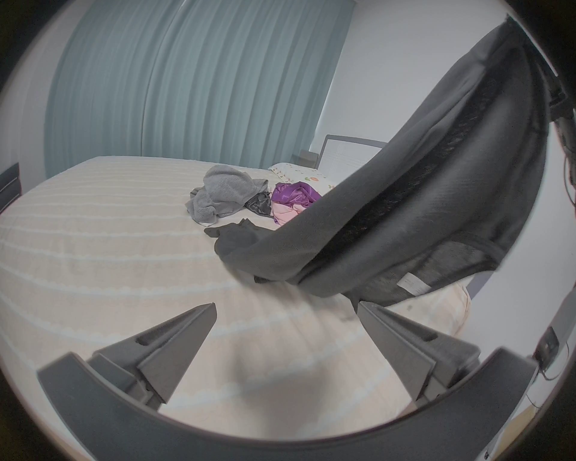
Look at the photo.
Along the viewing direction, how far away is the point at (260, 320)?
About 0.205 meters.
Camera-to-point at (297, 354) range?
About 0.173 meters.
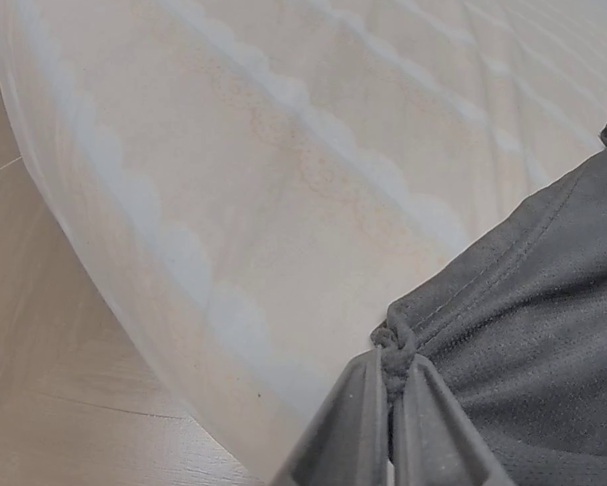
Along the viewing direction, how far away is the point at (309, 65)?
About 0.157 meters.
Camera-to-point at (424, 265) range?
About 0.116 meters.
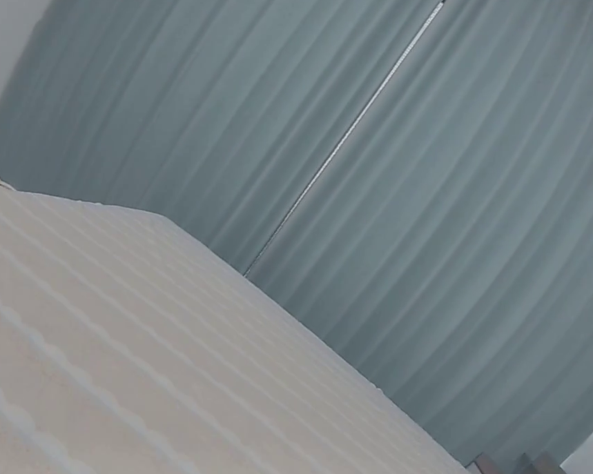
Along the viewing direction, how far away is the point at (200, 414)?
About 0.307 meters.
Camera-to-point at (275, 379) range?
About 0.533 meters.
